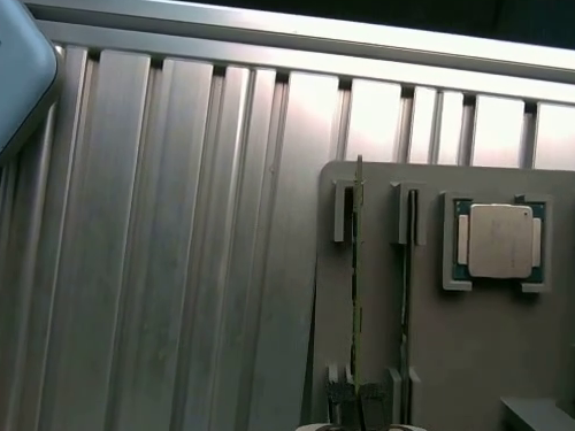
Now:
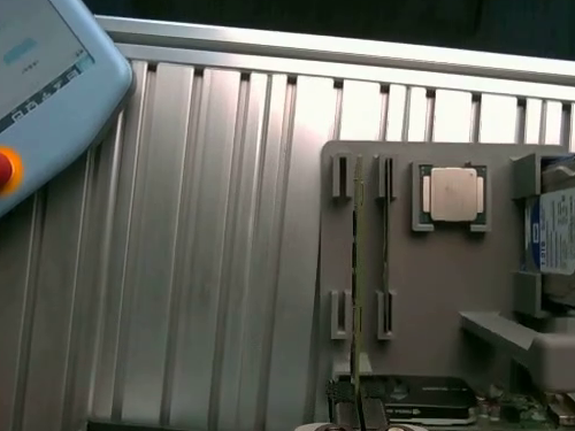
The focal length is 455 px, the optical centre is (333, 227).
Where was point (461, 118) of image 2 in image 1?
[510, 135]
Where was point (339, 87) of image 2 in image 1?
[347, 89]
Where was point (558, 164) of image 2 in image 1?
out of view
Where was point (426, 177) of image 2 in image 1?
[463, 216]
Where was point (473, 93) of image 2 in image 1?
[526, 101]
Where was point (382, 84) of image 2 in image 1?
[404, 86]
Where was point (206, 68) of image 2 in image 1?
[167, 58]
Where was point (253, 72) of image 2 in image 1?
[230, 66]
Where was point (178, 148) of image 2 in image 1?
[127, 165]
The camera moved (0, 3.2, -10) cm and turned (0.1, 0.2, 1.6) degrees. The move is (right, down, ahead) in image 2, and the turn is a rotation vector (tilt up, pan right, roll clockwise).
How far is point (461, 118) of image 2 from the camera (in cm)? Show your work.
Match in image 1: (510, 135)
Lens distortion: small
Corrected for the turn = (510, 135) rotated by (-0.1, -0.2, -1.6) degrees = (505, 131)
Disparity in x = 505 - 461 = 44 px
Pixels from centre = 505 - 333 = 172 px
Depth = (focal length * move right - pixels from centre * move ahead) / disparity = (455 * 0 - 172 * (-10)) / 44 = (0 - (-1720)) / 44 = 1720 / 44 = 39.1 cm
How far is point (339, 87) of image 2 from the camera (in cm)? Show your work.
Match in image 1: (347, 89)
Lens distortion: small
Corrected for the turn = (347, 89) rotated by (-0.1, -0.2, -1.6) degrees = (342, 90)
Disparity in x = 342 - 339 = 3 px, too small to triangulate
Estimated depth: about 39.2 cm
